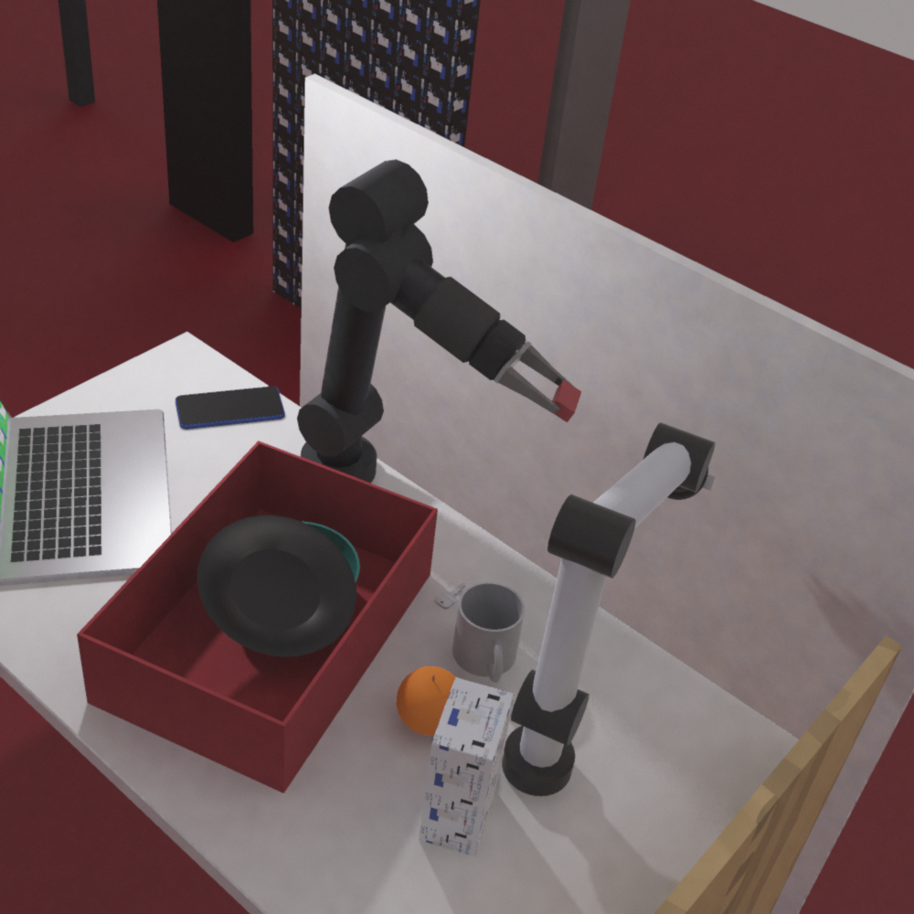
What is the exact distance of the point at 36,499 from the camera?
1.68m

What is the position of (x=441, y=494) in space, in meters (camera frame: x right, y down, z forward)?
(-0.028, 0.065, 2.214)

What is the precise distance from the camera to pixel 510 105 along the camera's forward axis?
4660mm

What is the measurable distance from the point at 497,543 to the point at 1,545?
64.6 centimetres

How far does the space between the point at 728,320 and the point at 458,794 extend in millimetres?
715

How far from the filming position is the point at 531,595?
165.4 centimetres

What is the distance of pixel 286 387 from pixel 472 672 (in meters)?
1.84

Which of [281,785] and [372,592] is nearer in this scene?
[281,785]

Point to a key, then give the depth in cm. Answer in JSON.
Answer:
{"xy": [448, 598], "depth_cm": 163.2}

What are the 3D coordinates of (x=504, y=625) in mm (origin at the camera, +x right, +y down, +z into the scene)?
(59, 211, 1585)

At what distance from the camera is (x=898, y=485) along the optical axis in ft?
5.17

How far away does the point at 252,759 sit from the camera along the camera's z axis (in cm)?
137.8

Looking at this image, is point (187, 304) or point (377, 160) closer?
point (377, 160)

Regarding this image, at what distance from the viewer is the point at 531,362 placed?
1523 mm

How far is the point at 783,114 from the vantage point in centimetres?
482.6

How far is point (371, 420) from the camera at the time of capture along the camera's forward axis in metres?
1.73

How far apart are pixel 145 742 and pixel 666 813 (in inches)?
23.30

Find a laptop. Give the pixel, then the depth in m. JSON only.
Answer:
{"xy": [81, 494], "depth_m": 1.698}

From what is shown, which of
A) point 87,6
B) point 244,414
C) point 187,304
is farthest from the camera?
point 87,6
